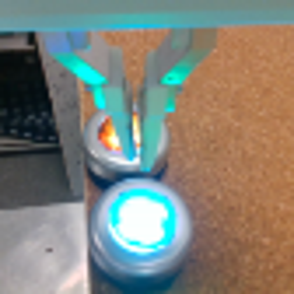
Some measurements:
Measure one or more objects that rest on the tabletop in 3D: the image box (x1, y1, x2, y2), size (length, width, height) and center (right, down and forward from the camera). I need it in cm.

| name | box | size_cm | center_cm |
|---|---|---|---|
| round silver push light | [91, 178, 192, 284] | [6.7, 6.5, 4.3] | [-0.4, 5.8, 25.2] |

